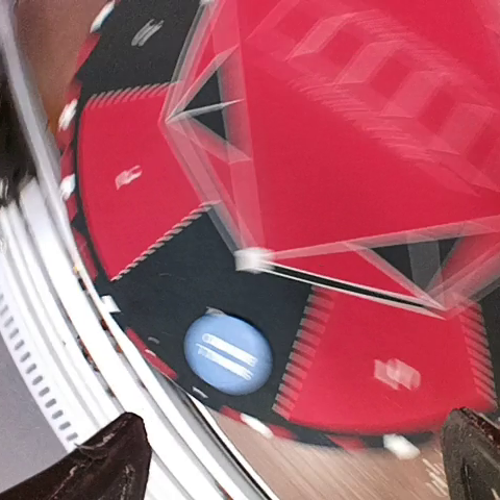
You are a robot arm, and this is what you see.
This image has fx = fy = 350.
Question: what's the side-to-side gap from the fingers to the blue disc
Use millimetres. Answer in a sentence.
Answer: The arm's lateral step to align the jaws with the blue disc is 41 millimetres to the left.

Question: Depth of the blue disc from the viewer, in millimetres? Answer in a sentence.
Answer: The depth at the blue disc is 214 millimetres.

